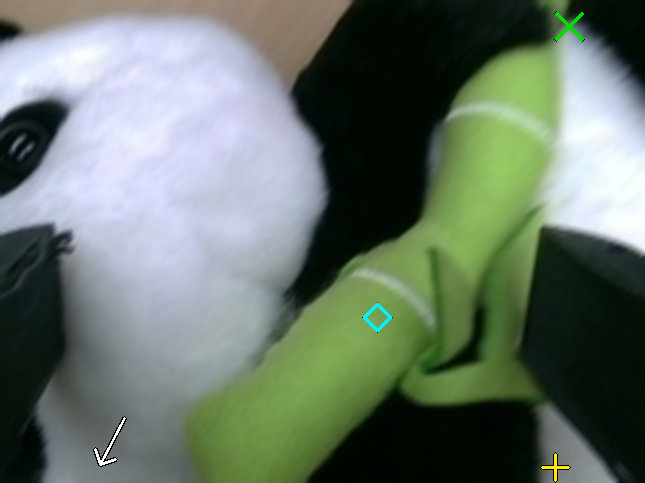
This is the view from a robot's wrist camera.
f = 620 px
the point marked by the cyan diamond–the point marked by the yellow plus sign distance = 4.4 cm.
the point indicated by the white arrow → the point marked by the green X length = 12.0 cm.
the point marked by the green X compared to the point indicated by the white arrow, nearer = The point indicated by the white arrow.
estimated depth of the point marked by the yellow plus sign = 10.7 cm.
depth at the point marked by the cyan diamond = 8.9 cm.
